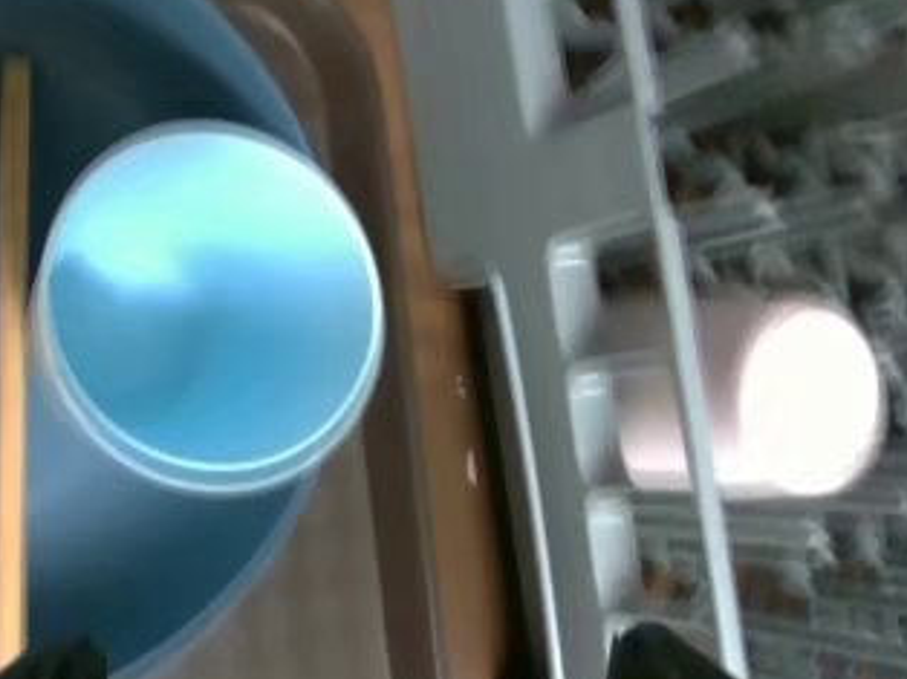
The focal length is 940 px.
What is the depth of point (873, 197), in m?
0.446
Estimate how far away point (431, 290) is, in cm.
33.7
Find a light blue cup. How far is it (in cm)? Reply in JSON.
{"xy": [206, 307], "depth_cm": 27.7}
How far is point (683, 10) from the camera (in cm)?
40.2
